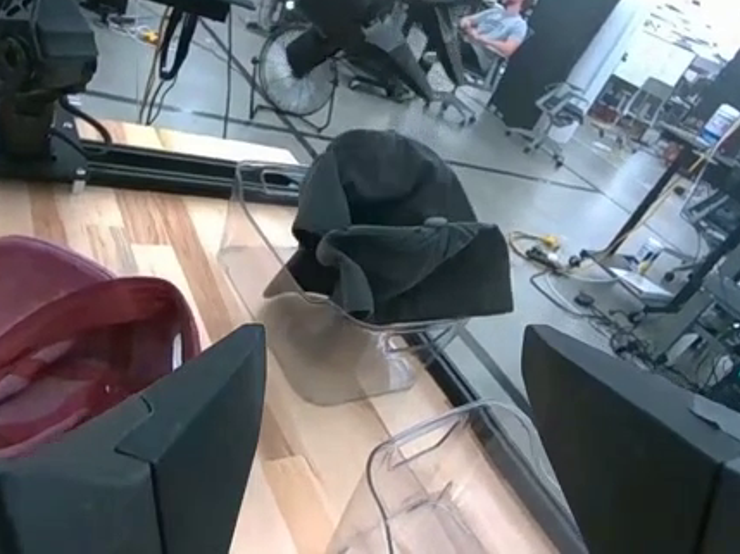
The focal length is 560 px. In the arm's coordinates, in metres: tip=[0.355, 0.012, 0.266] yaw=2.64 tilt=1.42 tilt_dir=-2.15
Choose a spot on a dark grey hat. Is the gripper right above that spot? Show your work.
Dark grey hat: pixel (390, 244)
Where the gripper would land: below the picture
Offset right in the picture ≈ 0.084 m
Offset up in the picture ≈ 0.286 m
Picture right, in the arm's axes = (cos(yaw), sin(yaw)) = (cos(2.64), sin(2.64)) = (-0.877, 0.481)
Picture up, in the arm's axes = (-sin(yaw), cos(yaw)) = (-0.481, -0.877)
Move = offset right × picture right + offset up × picture up = 0.084 × (-0.877, 0.481) + 0.286 × (-0.481, -0.877) = (-0.211, -0.210) m
New position = tip + move = (0.355, 0.012) + (-0.211, -0.210) = (0.144, -0.198) m
Length of the move = √((-0.211)² + (-0.210)²) = 0.298 m
Lined up (within 0.02 m)? 0.298 ≥ 0.02, so no
